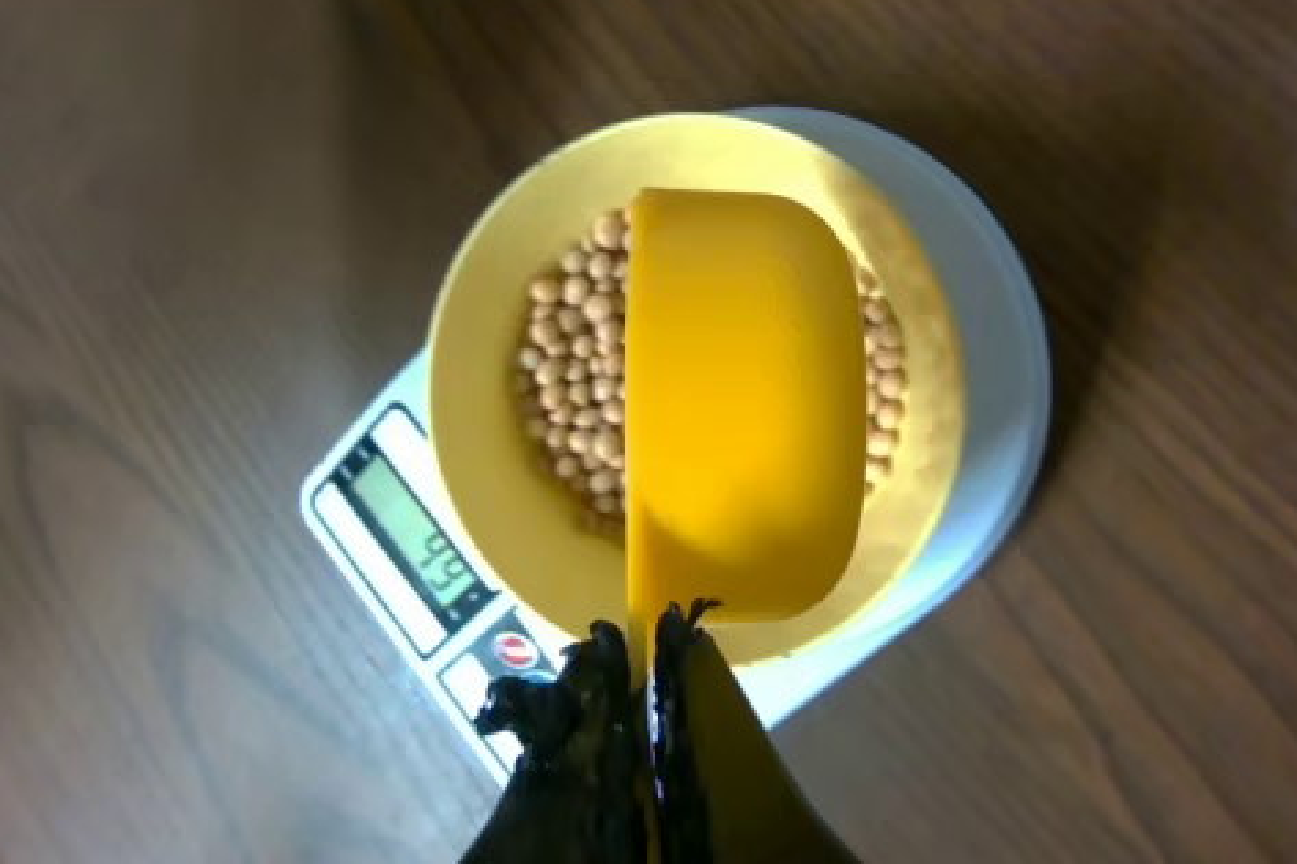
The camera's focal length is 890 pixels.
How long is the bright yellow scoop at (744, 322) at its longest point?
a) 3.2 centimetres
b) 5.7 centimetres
b
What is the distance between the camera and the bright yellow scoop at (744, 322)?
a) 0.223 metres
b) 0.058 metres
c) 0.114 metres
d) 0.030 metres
c
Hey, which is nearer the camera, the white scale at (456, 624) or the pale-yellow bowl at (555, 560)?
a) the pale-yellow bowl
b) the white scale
a
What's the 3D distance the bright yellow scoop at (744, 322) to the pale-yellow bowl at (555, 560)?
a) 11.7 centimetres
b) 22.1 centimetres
a
